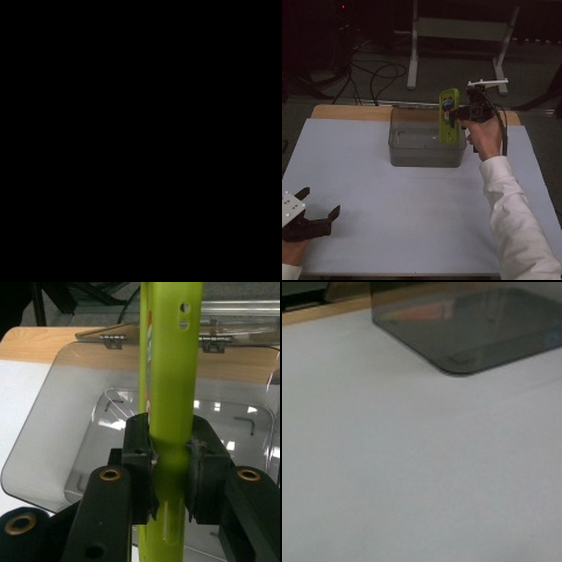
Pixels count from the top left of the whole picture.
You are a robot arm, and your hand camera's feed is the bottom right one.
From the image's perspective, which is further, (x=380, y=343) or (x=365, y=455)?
(x=380, y=343)

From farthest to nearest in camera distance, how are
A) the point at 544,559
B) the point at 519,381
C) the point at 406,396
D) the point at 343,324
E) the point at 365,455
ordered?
the point at 343,324, the point at 519,381, the point at 406,396, the point at 365,455, the point at 544,559

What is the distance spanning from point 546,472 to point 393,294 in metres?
0.224

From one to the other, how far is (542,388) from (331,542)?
8.53 inches

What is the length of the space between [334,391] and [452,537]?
163 mm

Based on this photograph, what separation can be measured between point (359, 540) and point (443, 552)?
43mm

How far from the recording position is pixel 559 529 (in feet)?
0.655

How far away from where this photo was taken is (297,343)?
370 mm

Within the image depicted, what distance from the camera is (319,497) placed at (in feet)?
0.673

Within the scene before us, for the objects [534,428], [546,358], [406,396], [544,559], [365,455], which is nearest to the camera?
[544,559]

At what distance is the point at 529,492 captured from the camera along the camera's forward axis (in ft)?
0.721

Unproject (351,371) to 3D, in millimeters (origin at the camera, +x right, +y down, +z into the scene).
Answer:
(-64, -45, 325)

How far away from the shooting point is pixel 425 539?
188mm

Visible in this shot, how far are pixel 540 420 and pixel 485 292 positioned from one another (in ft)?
0.339

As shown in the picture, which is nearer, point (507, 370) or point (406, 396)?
point (406, 396)

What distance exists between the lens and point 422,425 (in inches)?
10.49

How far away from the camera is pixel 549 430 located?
0.270m

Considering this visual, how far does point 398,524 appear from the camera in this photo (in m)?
0.194

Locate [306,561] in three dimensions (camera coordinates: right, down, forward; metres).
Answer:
(-0.057, 0.069, 0.171)

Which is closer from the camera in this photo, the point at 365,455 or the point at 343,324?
the point at 365,455

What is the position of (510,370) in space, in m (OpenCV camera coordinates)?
(0.077, -0.046, 0.340)

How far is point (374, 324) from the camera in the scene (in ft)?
1.351

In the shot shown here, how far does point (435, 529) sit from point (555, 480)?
8.4cm
